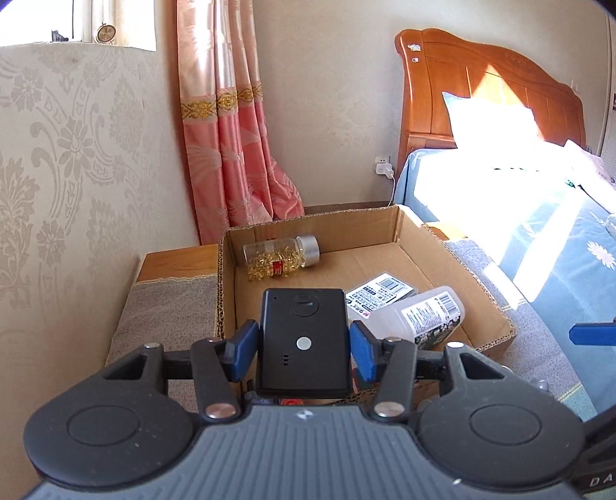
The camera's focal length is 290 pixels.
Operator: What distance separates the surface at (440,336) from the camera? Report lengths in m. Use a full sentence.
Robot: The distance from the camera to the surface at (440,336) is 0.22 m.
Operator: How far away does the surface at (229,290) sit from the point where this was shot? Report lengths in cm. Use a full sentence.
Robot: In this image, the depth of the surface at (229,290) is roughly 30 cm.
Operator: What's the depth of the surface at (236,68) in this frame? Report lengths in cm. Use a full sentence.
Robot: The surface at (236,68) sits 72 cm from the camera.
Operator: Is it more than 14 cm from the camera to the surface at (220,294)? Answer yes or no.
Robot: yes
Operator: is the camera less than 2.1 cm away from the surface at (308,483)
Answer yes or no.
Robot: no
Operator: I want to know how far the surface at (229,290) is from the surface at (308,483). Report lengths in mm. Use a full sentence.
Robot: A string stretched from the surface at (229,290) to the surface at (308,483) would measure 271 mm.
